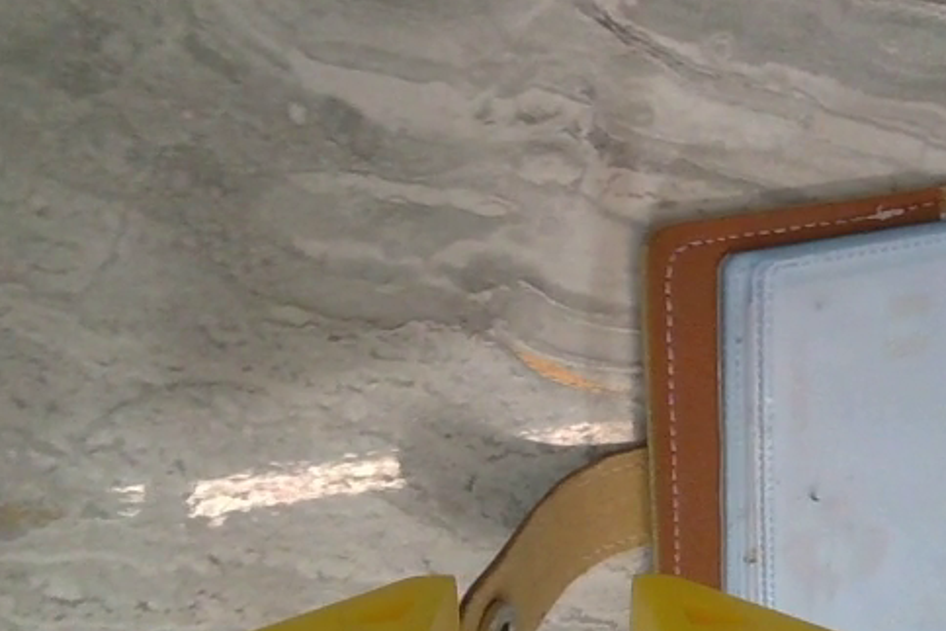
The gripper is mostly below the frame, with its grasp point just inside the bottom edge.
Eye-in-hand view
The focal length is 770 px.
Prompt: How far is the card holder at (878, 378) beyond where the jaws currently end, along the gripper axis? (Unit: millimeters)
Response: 53 millimeters ahead.

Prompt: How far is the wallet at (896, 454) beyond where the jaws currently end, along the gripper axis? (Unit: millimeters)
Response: 52 millimeters ahead.

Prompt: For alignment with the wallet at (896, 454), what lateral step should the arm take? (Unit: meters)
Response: Around 0.067 meters to the right.

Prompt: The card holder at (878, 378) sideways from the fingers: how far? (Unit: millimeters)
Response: Looks like 61 millimeters to the right.

